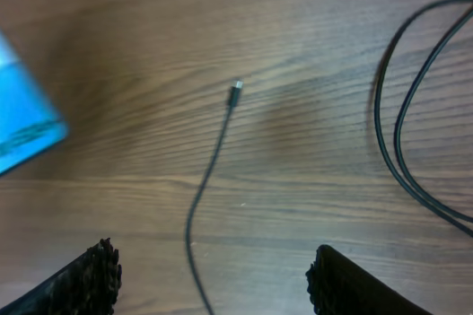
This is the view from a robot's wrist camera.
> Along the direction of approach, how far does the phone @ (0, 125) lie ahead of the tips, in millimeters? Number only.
91
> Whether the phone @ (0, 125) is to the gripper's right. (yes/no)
No.
